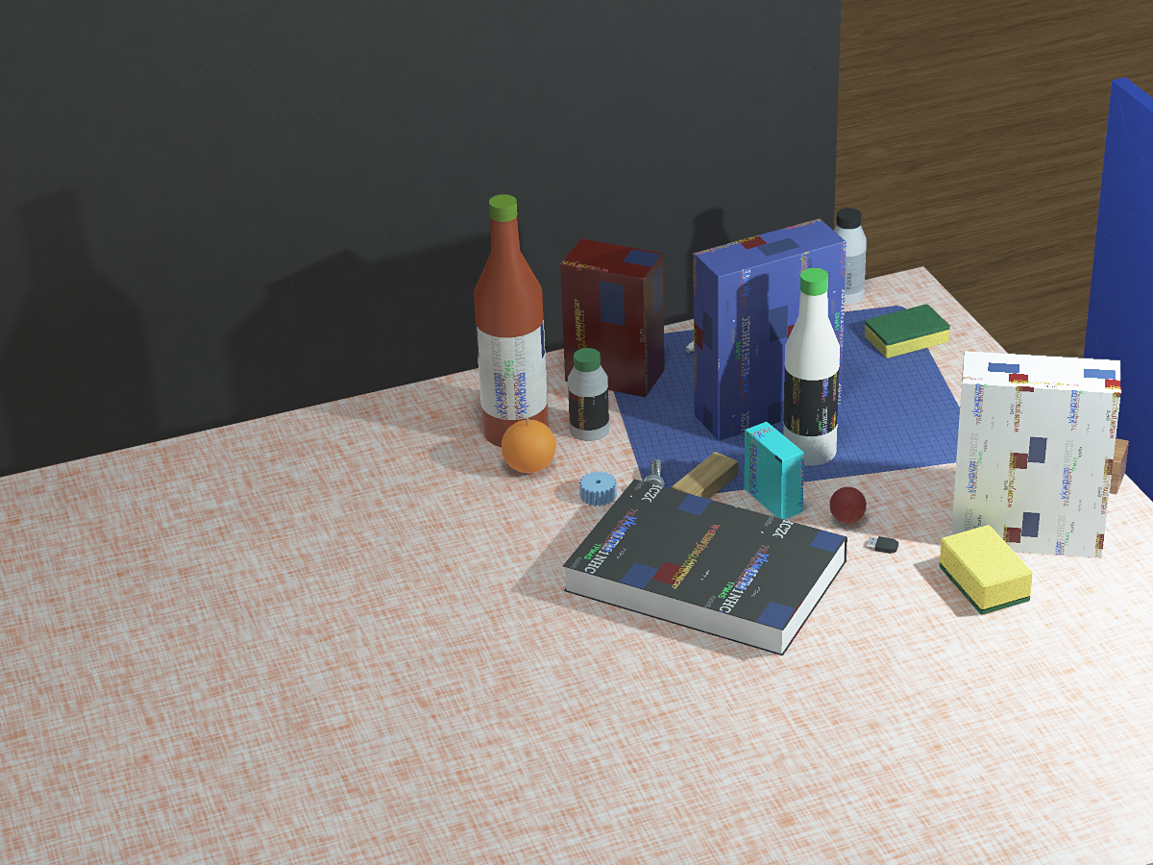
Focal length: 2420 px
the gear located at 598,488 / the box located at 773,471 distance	0.20 m
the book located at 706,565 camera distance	2.51 m
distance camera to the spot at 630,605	2.51 m
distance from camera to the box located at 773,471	2.61 m
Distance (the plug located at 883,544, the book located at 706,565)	0.20 m
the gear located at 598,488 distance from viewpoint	2.66 m
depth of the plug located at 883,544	2.58 m
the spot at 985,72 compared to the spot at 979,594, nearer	the spot at 979,594
